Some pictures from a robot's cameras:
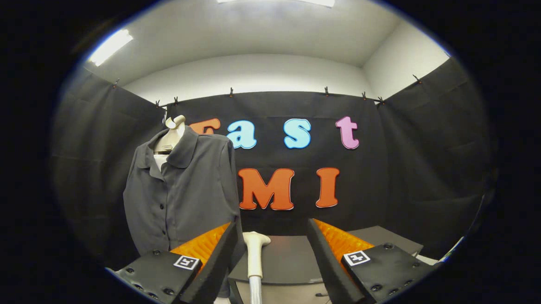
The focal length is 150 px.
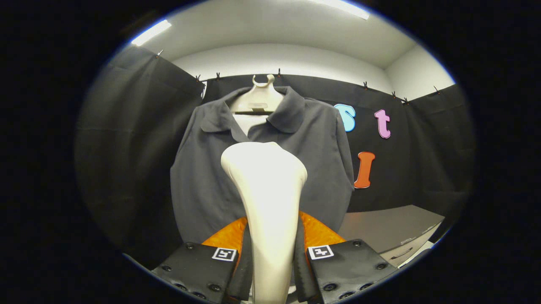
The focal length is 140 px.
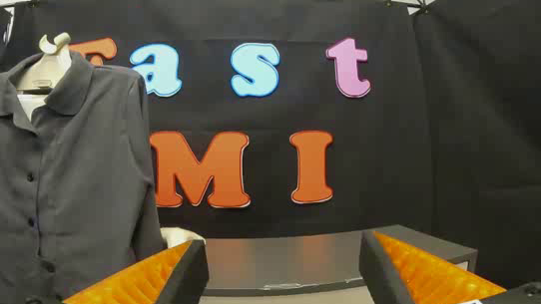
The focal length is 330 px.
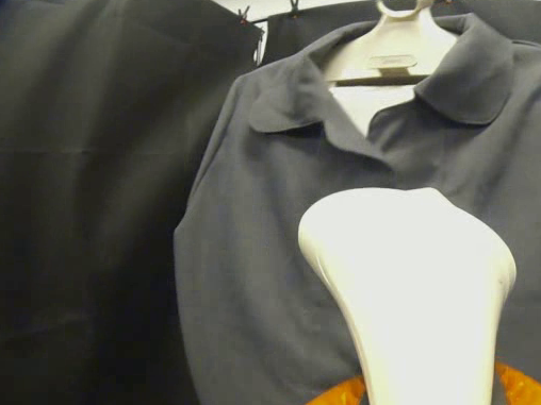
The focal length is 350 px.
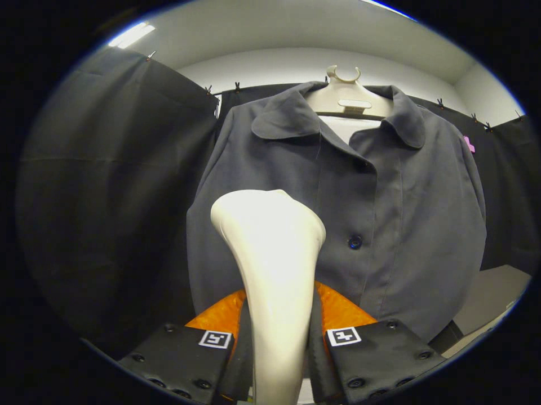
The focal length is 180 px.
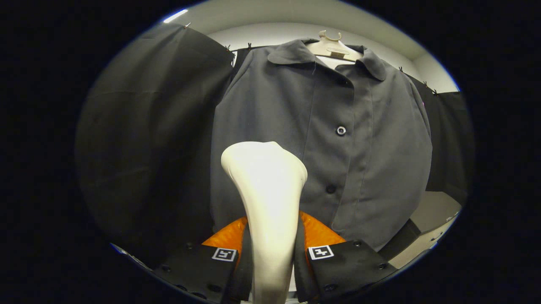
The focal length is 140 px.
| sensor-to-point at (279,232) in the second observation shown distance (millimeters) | 91 |
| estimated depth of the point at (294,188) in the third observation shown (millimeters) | 1400 |
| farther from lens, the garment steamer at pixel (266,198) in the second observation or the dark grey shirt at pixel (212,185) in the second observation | dark grey shirt |
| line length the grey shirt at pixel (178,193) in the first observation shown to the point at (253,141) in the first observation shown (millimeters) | 876 |
